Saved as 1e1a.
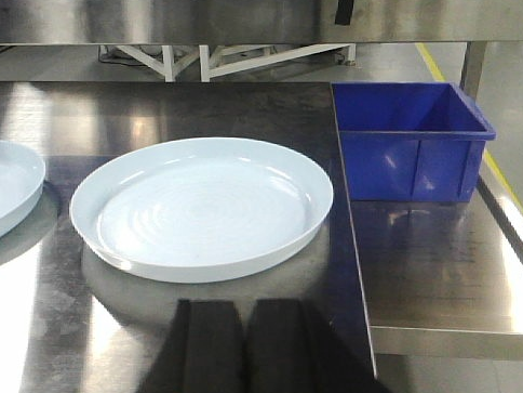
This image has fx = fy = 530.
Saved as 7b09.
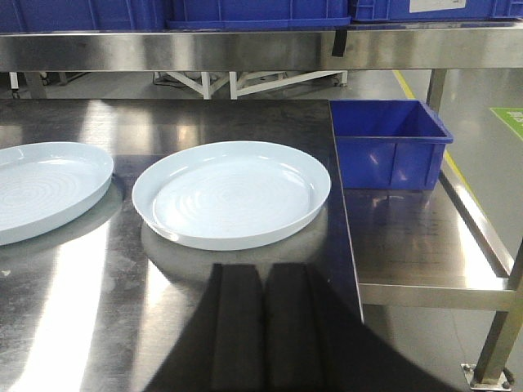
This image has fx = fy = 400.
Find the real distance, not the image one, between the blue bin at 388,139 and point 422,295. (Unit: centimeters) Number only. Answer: 44.2
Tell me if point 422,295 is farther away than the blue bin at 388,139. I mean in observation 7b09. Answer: no
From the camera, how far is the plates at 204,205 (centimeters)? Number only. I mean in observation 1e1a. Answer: 40.4
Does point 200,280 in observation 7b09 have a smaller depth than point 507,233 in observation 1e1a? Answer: yes
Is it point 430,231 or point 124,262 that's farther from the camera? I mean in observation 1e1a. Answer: point 430,231
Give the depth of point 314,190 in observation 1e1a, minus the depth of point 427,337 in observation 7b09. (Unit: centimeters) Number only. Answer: -77.0
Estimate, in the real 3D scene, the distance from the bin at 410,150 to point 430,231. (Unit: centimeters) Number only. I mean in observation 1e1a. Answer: 17.6
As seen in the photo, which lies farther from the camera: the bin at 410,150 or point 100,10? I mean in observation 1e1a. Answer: bin at 410,150
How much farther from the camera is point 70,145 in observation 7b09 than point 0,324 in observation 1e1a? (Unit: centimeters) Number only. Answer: 19.4
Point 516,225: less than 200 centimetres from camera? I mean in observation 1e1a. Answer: yes
